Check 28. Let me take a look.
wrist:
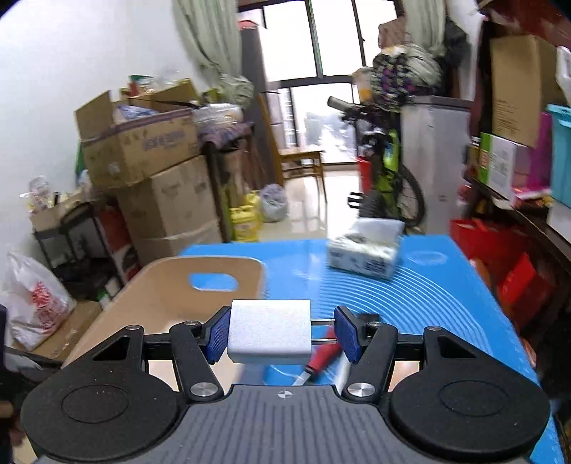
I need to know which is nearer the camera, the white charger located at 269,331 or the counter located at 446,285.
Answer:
white charger
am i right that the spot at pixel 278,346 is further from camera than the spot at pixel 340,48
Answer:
No.
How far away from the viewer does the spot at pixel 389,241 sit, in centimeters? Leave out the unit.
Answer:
47
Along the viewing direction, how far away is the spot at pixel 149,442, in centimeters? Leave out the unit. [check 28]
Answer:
4
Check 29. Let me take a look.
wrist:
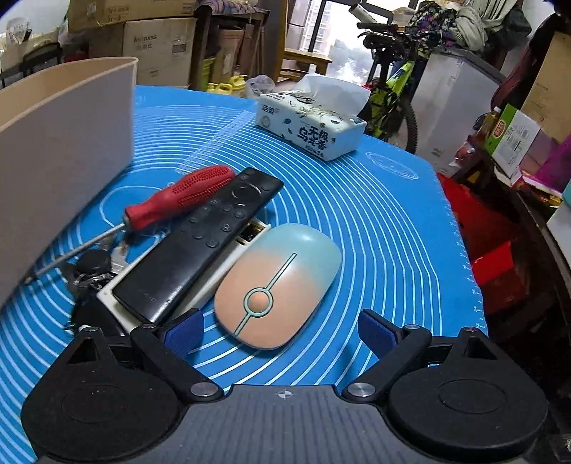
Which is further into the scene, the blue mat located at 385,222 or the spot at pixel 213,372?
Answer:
blue mat located at 385,222
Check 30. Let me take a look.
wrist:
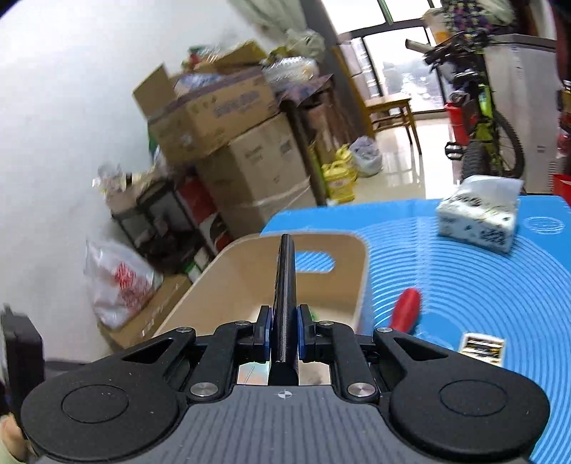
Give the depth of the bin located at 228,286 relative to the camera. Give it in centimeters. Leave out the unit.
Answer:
36
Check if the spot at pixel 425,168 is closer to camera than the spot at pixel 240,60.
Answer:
No.
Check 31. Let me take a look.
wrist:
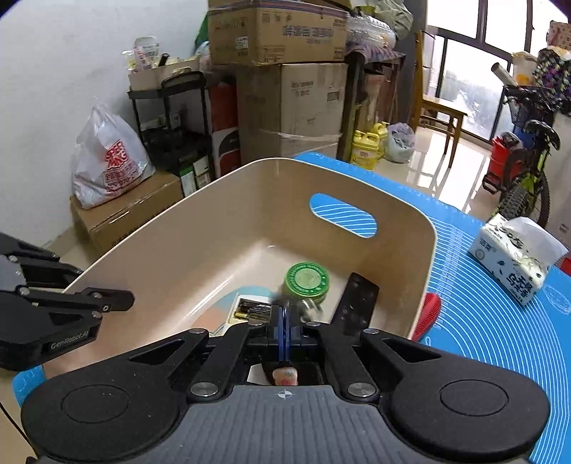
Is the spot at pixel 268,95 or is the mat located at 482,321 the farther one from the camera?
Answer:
spot at pixel 268,95
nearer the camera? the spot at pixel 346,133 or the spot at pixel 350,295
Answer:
spot at pixel 350,295
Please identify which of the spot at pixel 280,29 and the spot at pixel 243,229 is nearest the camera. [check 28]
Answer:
spot at pixel 243,229
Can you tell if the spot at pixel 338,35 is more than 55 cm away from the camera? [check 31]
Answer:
Yes.
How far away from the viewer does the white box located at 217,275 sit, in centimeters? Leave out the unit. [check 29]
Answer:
16
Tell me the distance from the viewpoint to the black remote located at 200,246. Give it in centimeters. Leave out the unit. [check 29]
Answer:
16
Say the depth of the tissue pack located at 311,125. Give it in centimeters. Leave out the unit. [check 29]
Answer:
31
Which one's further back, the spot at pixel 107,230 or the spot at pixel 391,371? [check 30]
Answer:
spot at pixel 107,230
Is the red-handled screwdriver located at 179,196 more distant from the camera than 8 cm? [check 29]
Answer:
Yes.
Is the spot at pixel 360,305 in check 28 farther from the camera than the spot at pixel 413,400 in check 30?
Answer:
Yes.
